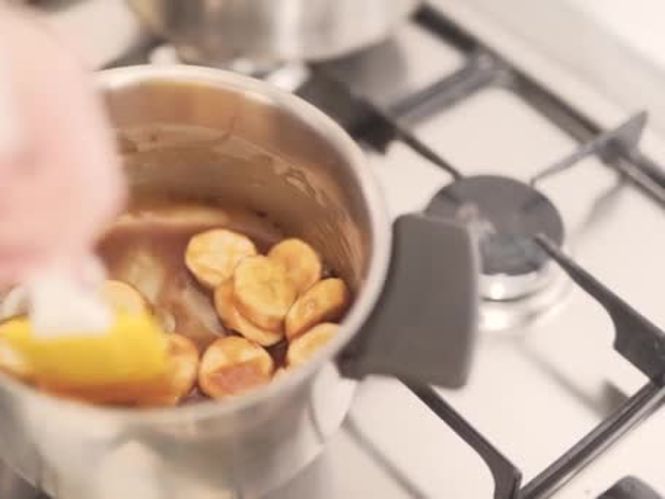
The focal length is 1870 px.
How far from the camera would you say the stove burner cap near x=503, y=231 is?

roughly 90.9 cm

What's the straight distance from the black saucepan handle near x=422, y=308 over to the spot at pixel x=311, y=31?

roughly 23.5 cm

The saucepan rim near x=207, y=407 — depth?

roughly 72.0 cm

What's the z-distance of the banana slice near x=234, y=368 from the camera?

roughly 82.7 cm

